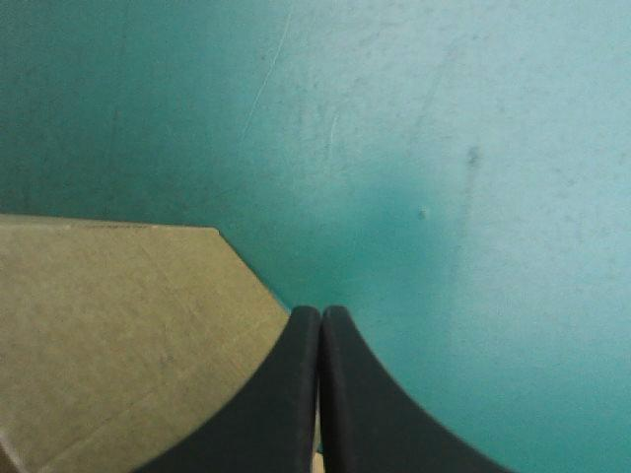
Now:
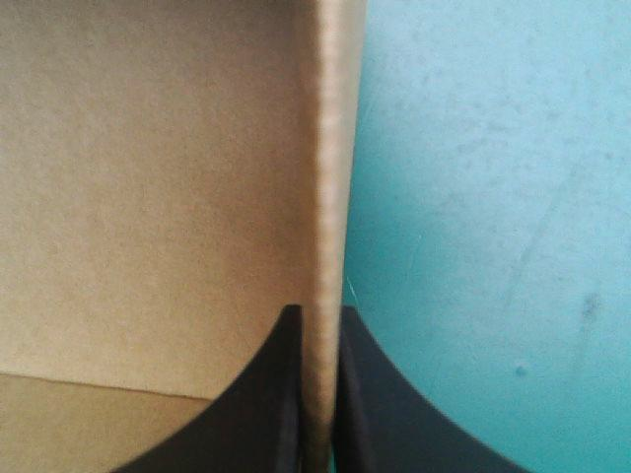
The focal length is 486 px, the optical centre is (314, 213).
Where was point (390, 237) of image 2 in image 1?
[315, 118]
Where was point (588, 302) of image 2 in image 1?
[470, 153]
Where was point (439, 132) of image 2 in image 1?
[345, 31]
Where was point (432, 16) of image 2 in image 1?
out of view
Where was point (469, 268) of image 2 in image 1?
[377, 136]
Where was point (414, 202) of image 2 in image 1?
[331, 88]
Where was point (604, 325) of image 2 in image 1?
[484, 171]
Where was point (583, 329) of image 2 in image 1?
[467, 176]
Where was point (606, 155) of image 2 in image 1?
[471, 35]
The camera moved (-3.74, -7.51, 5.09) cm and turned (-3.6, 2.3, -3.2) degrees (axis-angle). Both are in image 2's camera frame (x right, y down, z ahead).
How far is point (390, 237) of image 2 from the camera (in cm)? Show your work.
Match in image 1: (315, 118)
Lens distortion: small
Without the rotation = (315, 118) rotated by (3.6, -2.3, 3.2) degrees = (302, 85)
Parallax in y = 85 - 237 = -152 px
Pixels from centre = 85 - 213 = -128 px
Depth = (focal length × move down - pixels from centre × move ahead) / parallax = (486 × (-7.51) - (-128) × 5.09) / (-152) = (-3649.86 - (-651.52)) / (-152) = -2998.34 / (-152) = 19.7 cm
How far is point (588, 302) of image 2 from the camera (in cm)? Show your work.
Match in image 1: (470, 153)
Lens distortion: small
Without the rotation = (470, 153) rotated by (3.6, -2.3, 3.2) degrees = (454, 131)
Parallax in y = 131 - 302 = -171 px
Pixels from centre = 131 - 213 = -82 px
Depth = (focal length × move down - pixels from centre × move ahead) / parallax = (486 × (-7.51) - (-82) × 5.09) / (-171) = (-3649.86 - (-417.38)) / (-171) = -3232.48 / (-171) = 18.9 cm
